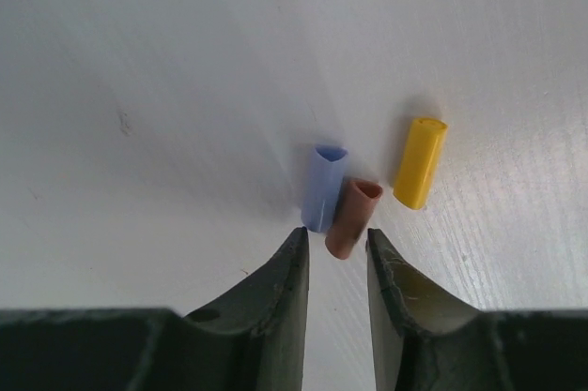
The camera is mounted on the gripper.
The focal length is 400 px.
width across the yellow cap at (x=427, y=128) - 0.5 inches.
the peach-coloured cap at (x=362, y=190) distance from viewpoint - 5.8 inches.
Distance (the yellow cap at (x=427, y=128), the peach-coloured cap at (x=362, y=190)) - 1.3 inches.
real length of the yellow cap at (x=427, y=128) - 1.3 inches.
depth to the yellow cap at (x=427, y=128) - 5.2 inches.
